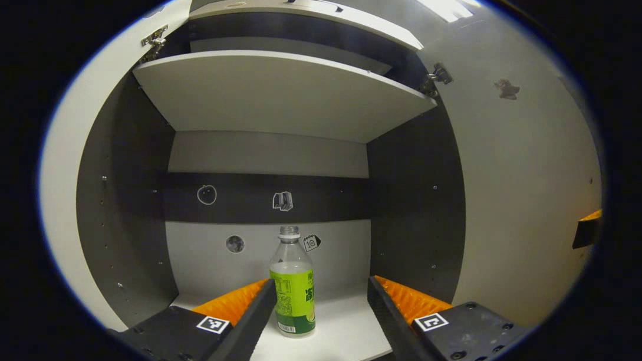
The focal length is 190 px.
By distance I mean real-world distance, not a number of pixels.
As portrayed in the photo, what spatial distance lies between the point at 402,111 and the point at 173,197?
0.515 m

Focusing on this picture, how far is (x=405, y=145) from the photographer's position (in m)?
0.364

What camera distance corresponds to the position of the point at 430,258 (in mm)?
272

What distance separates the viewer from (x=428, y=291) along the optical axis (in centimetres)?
25.2

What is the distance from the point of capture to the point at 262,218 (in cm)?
37.1

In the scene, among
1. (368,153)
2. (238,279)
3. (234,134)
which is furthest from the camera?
(368,153)

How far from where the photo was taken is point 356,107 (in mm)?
325

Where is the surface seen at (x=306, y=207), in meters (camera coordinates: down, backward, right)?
(0.068, -0.407, -0.031)

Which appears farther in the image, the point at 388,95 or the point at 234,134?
the point at 234,134

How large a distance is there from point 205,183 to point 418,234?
44.5 centimetres

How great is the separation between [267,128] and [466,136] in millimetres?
387

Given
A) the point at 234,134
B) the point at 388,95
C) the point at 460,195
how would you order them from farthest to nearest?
the point at 234,134
the point at 388,95
the point at 460,195

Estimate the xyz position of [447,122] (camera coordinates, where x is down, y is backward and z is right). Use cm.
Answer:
(-11.5, -25.7, 21.4)

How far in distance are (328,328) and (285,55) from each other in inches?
19.11

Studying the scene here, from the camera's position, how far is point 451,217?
24.5 cm

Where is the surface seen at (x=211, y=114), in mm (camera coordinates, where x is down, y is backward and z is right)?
(-150, -306, -212)

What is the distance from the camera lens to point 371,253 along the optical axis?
17.75 inches

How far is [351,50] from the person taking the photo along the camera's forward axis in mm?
321

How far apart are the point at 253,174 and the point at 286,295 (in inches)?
10.81

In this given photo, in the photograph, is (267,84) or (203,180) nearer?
(267,84)

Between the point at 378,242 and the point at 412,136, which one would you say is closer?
the point at 412,136

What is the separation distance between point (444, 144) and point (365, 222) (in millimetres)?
288

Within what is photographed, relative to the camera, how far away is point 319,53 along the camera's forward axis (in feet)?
1.103
